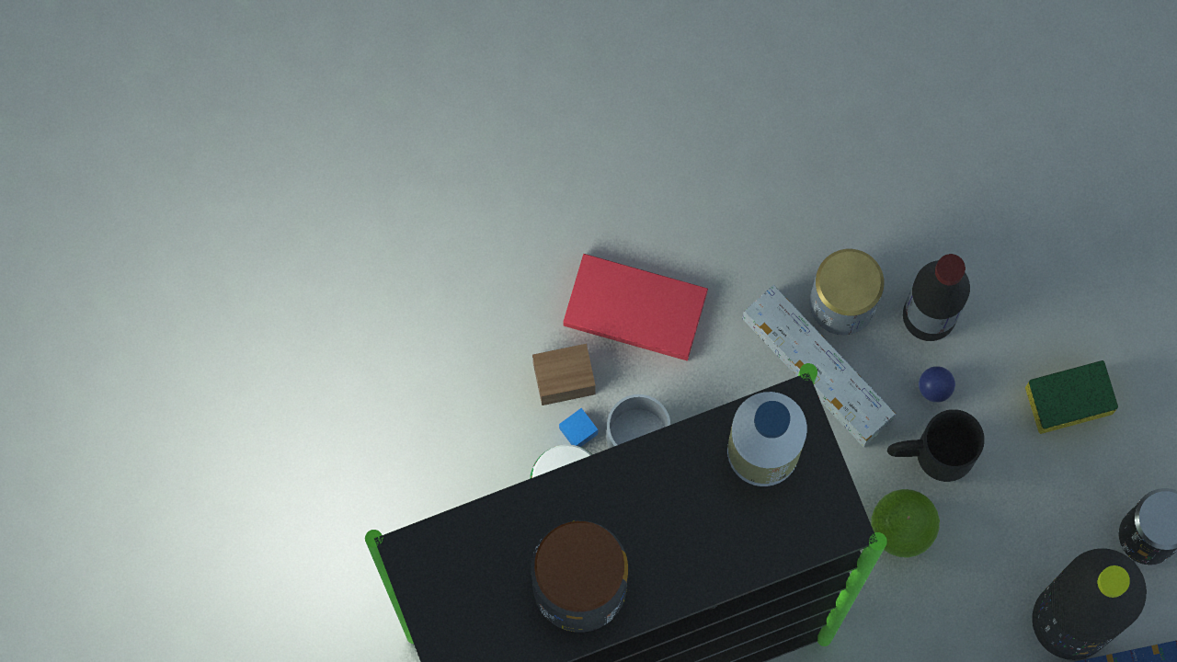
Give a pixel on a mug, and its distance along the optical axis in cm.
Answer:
[945,445], 381.3 cm

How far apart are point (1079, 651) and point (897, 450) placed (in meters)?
0.290

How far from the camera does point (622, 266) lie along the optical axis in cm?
383.6

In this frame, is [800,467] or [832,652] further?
[832,652]

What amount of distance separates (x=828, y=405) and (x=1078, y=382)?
0.273 metres

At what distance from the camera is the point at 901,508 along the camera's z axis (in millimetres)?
3735

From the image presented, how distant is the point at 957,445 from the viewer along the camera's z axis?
3.813m

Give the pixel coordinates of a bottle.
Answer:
(1089,604)

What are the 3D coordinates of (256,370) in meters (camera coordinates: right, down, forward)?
(-0.367, 0.043, 3.835)

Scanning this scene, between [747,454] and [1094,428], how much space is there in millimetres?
946

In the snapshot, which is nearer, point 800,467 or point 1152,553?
point 800,467

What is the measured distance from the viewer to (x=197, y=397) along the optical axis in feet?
12.560

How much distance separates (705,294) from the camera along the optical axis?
383.0cm

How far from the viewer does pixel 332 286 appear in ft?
12.645

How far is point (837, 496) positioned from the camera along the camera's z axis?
308.0 cm

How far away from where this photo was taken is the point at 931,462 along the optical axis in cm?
374.5

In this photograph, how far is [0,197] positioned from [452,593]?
1045 mm

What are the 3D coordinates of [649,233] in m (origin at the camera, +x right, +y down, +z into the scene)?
(0.068, -0.109, 3.867)

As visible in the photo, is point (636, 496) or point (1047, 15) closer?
point (636, 496)
